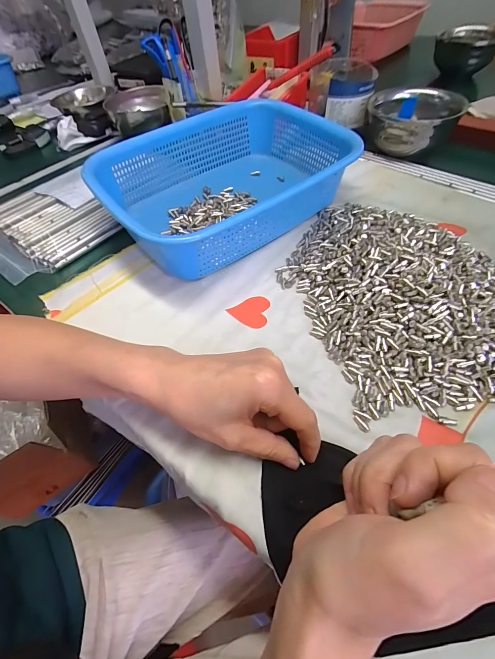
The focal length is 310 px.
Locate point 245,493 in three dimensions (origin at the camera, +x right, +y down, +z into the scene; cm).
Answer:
(-0.2, 10.9, 20.7)

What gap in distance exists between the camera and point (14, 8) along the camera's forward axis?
1.062 metres

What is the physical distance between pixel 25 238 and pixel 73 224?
0.182ft

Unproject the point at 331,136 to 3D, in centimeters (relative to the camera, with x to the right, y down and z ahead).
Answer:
(10.5, -24.0, 38.7)

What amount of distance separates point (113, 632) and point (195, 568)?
0.317 feet

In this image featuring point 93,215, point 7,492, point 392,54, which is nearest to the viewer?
point 93,215

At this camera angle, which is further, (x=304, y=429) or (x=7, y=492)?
(x=7, y=492)

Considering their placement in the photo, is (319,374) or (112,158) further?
(112,158)

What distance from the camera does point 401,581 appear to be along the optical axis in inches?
3.78

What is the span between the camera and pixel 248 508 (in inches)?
7.96

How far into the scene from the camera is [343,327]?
0.898ft

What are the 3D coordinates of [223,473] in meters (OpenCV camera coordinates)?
(-0.017, 0.100, 0.216)

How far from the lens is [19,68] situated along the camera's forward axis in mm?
1042

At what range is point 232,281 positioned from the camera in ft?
1.083

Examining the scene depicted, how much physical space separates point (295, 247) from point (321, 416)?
7.91 inches

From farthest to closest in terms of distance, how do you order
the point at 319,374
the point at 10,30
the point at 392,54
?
the point at 10,30
the point at 392,54
the point at 319,374

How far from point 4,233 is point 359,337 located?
42.7 cm

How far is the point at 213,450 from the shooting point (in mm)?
226

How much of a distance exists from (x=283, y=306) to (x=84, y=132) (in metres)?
0.534

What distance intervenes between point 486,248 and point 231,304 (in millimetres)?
276

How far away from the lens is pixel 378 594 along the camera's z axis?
100mm

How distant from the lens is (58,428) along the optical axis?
1.973ft

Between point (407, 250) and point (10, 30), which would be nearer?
point (407, 250)
